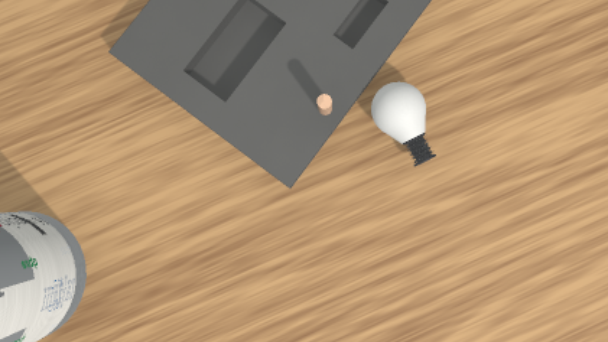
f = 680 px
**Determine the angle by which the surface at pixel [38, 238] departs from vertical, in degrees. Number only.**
0

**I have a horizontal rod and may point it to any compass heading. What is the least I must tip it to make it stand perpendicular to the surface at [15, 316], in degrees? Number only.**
0

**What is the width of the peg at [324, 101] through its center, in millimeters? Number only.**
7

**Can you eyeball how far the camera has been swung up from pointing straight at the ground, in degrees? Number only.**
3

